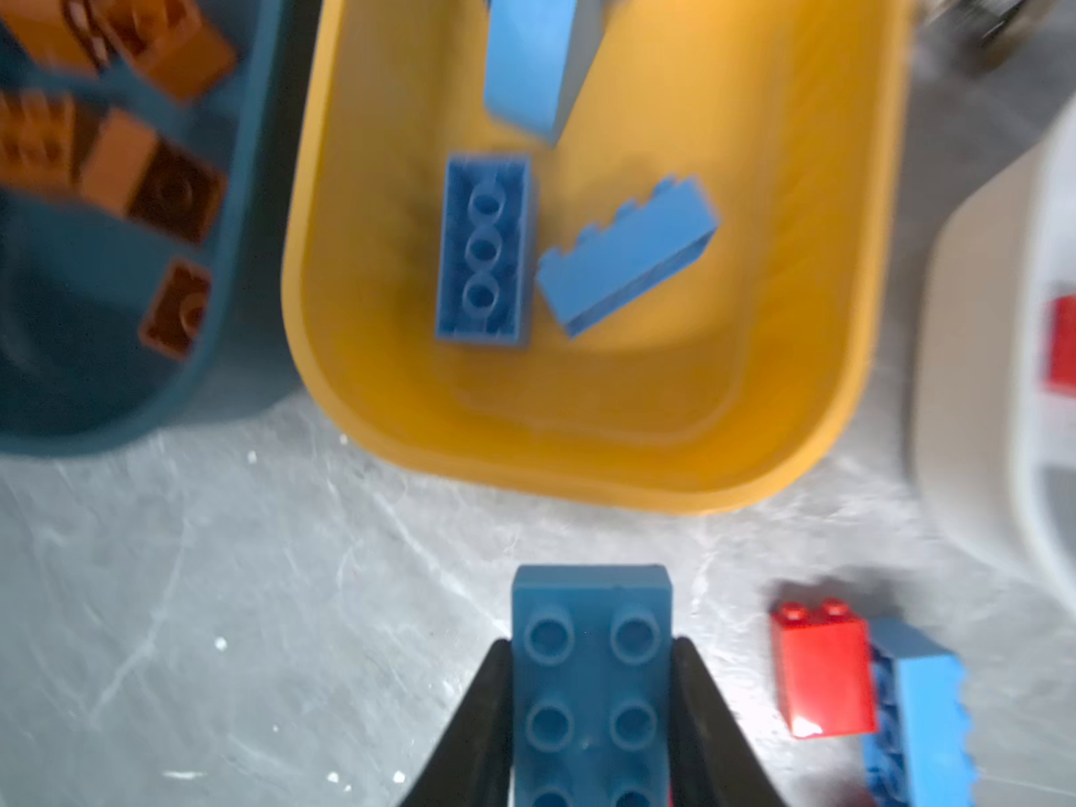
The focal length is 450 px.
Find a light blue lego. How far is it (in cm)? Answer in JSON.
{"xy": [623, 259], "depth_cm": 15.7}
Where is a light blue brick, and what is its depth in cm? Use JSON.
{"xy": [489, 197], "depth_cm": 16.9}
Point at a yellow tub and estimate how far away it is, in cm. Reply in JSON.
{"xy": [672, 413], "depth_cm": 18.4}
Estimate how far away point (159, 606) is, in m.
0.19
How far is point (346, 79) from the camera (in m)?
0.14
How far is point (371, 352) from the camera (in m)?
0.15
